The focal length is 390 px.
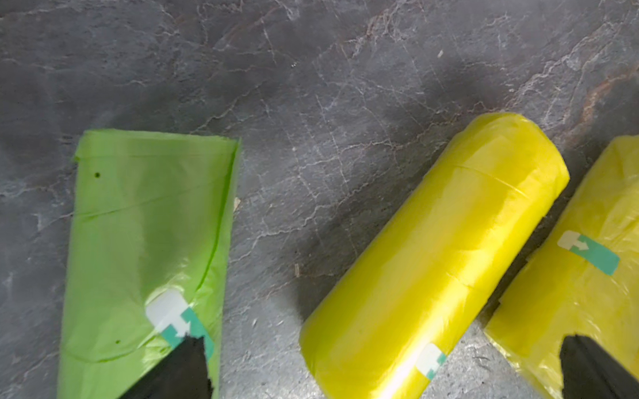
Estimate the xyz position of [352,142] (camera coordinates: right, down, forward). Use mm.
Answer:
(17, -26, 182)

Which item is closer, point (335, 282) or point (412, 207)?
point (412, 207)

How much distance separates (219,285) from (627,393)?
12.2cm

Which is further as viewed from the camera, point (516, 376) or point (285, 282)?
point (516, 376)

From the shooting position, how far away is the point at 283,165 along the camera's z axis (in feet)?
0.588

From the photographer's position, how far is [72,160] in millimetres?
167

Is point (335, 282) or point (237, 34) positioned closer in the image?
point (237, 34)

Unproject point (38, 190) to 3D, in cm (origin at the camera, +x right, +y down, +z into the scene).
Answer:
(-10.5, -0.5, 16.7)

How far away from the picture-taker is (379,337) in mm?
148

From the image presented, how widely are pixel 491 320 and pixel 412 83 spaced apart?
0.117m

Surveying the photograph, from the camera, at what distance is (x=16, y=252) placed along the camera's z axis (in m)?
0.169

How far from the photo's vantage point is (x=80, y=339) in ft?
0.444

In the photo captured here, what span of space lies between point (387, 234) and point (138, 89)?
4.60 inches

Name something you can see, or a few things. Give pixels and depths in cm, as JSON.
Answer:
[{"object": "green roll", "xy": [145, 240], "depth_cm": 13.0}]

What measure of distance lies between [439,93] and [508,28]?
5.4cm

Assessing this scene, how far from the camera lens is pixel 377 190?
0.187 metres

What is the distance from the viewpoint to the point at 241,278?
0.601 ft

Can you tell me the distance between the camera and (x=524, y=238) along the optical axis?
0.157 m
